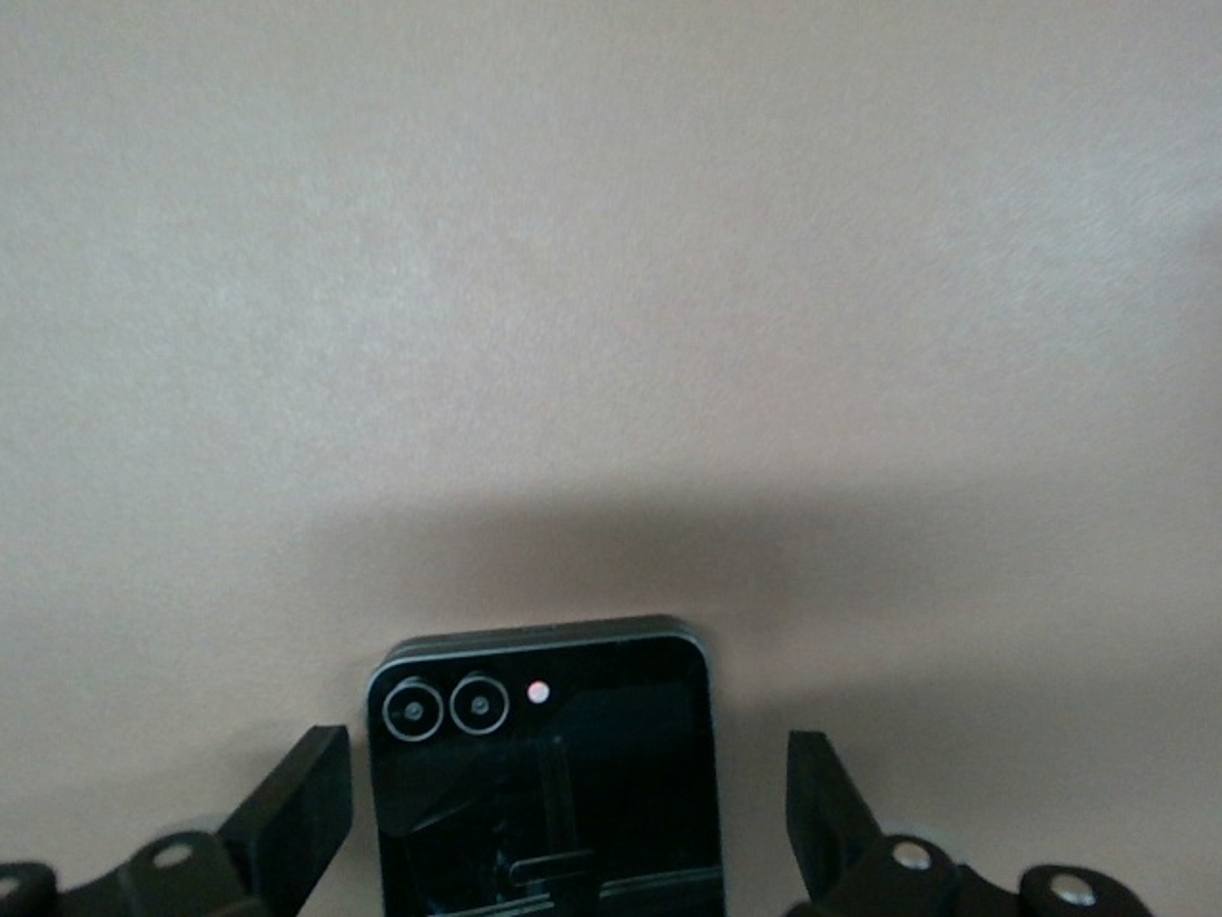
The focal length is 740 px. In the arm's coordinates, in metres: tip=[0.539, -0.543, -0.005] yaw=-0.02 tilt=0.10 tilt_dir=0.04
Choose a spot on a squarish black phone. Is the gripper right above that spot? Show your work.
Squarish black phone: pixel (548, 774)
Where the gripper would land: (570, 746)
Gap right in the picture ~ -0.005 m
Gap up in the picture ~ 0.002 m
Picture right, in the arm's axes = (cos(yaw), sin(yaw)) = (cos(-0.02), sin(-0.02)) = (1.000, -0.020)
Picture up, in the arm's axes = (-sin(yaw), cos(yaw)) = (0.020, 1.000)
Move = gap right * picture right + gap up * picture up = -0.005 * (1.000, -0.020) + 0.002 * (0.020, 1.000) = (-0.005, 0.002) m
Goal = tip + move = (0.539, -0.543) + (-0.005, 0.002) = (0.534, -0.541) m
Distance to move = sqrt((-0.005)**2 + 0.002**2) = 0.005 m
Lined up (within 0.02 m)? 0.005 < 0.02, so yes
